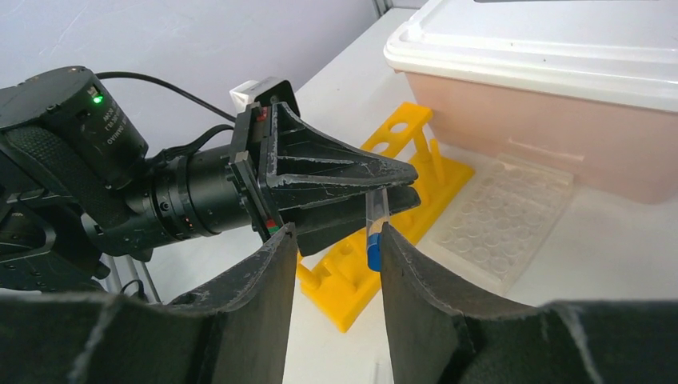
**Question:** Give me the range from the camera to pixel (441, 258).
a. 56.2 cm
b. 14.3 cm
c. 35.6 cm
d. 22.5 cm
**Answer:** c.

**Question:** How far is pixel (297, 62) from where the picture was taken?
a. 294.8 cm
b. 147.3 cm
c. 73.6 cm
**Answer:** c.

**Question:** Which object lies further away from the lens, pixel (492, 118) or pixel (344, 85)?
a. pixel (344, 85)
b. pixel (492, 118)
**Answer:** a.

**Question:** Is pixel (93, 332) more in the foreground than pixel (608, 215)?
a. Yes
b. No
**Answer:** a.

**Question:** I want to know how far pixel (614, 206) is from the camera.
a. 48.6 cm
b. 74.0 cm
c. 21.0 cm
d. 31.9 cm
**Answer:** d.

